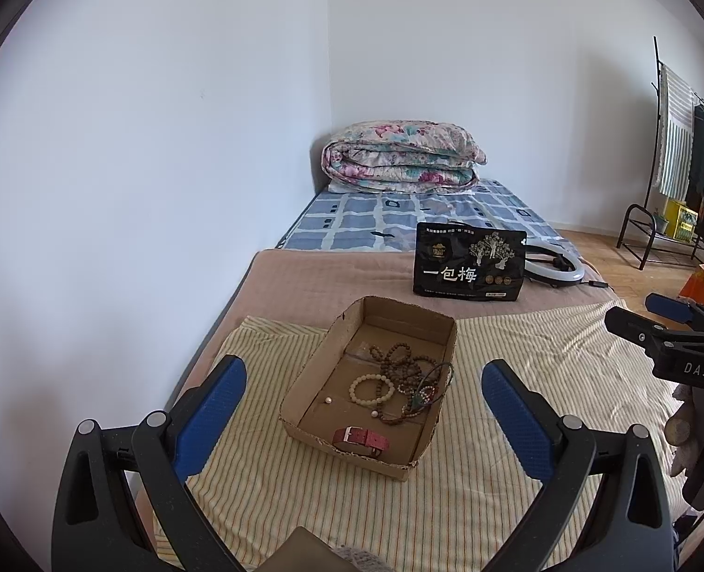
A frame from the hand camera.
- How far apart, point to point, are the black snack pouch at (469, 263) and the folded floral quilt at (401, 156)?
a. 54.9 cm
b. 80.8 cm
- b.
- please estimate depth for the surface at (362, 469)
a. 30.0 cm
b. 8.1 cm
c. 15.6 cm
d. 57.8 cm
- a.
- Compared with the striped cloth at (522, 357), is the folded floral quilt at (401, 156) farther from the camera?
a. No
b. Yes
- b.
- Is the black snack pouch at (469, 263) at a shallower depth than the shallow cardboard tray at (309, 371)?
a. No
b. Yes
- a.
- depth check: the surface at (278, 38) vs the red watch strap at (360, 441), which is farther
a. the surface at (278, 38)
b. the red watch strap at (360, 441)
- a.
- distance camera the surface at (356, 99)
a. 76.3 cm
b. 142.1 cm
- b.
- How much distance separates the camera from the surface at (348, 291)?
a. 160.9 cm
b. 61.1 cm
c. 99.2 cm
d. 37.6 cm
- b.
- nearer the camera? the surface at (210, 477) or the surface at (269, 194)
a. the surface at (210, 477)
b. the surface at (269, 194)
- a.
